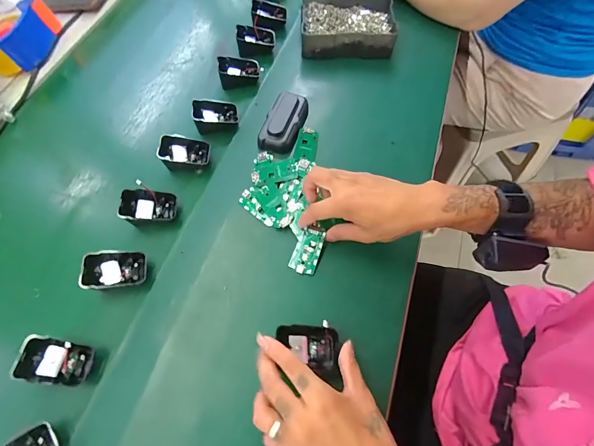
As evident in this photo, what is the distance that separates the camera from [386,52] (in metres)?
0.565

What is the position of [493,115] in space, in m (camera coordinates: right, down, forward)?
(0.447, -0.244, 0.752)

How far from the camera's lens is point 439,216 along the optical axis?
0.335 metres

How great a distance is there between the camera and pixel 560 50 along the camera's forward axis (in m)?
0.630

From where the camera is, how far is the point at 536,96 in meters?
0.699

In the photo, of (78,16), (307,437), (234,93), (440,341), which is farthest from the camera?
(78,16)

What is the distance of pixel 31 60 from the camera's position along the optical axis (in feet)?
1.999

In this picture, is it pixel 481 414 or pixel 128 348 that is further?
pixel 481 414

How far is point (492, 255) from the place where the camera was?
1.080 ft

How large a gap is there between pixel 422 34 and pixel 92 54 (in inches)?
26.31

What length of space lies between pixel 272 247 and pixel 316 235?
2.35 inches

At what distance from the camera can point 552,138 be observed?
0.888 m

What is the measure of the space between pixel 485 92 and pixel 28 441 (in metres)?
0.945

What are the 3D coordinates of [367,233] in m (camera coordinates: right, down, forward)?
(0.076, 0.012, 0.354)

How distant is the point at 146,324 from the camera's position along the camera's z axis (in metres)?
0.359

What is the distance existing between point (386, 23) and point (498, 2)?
196mm

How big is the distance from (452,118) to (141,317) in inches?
31.25

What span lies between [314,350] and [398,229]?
0.156m

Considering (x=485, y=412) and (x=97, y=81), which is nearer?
(x=485, y=412)

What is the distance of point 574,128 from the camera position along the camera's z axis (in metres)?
1.191

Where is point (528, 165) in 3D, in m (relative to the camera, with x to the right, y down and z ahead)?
(0.699, -0.174, 1.002)

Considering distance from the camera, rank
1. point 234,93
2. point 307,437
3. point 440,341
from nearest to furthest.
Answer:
point 307,437 → point 440,341 → point 234,93

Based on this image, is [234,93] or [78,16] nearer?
[234,93]
